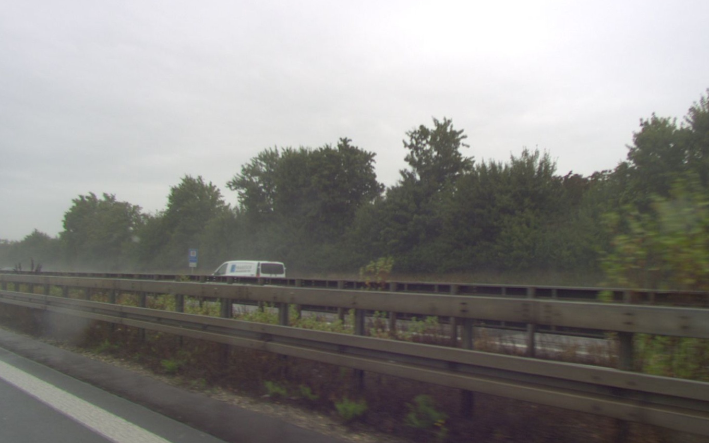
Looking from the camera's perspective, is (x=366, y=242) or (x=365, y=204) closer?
(x=366, y=242)

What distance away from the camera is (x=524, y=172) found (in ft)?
105

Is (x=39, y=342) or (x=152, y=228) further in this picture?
(x=152, y=228)

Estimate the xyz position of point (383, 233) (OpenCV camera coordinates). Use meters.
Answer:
(2.13, 0.87, 37.91)

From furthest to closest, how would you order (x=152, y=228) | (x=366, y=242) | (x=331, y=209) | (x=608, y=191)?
1. (x=152, y=228)
2. (x=331, y=209)
3. (x=366, y=242)
4. (x=608, y=191)

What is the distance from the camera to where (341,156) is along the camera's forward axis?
146ft

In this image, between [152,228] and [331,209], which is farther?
[152,228]

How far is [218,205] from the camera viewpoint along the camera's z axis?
2453 inches

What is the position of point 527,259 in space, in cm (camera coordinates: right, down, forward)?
(991, 208, 2917)

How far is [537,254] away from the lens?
95.5 ft

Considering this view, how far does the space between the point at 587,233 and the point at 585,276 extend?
247 centimetres

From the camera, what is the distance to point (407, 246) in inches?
1455

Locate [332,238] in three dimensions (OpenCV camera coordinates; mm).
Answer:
(-1826, 1429, 43582)

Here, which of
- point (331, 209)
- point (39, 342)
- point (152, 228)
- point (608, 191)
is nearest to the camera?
point (39, 342)

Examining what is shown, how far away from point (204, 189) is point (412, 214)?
114 ft

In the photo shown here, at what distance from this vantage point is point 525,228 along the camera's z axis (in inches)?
1184

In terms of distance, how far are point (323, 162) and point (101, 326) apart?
35498 mm

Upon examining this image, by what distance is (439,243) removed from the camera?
34977 millimetres

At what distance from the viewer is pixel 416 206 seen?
3730 cm

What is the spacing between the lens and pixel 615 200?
90.8 feet

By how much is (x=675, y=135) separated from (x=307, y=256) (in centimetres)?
2775

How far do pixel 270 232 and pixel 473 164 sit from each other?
18.3 m

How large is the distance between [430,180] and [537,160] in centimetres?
799
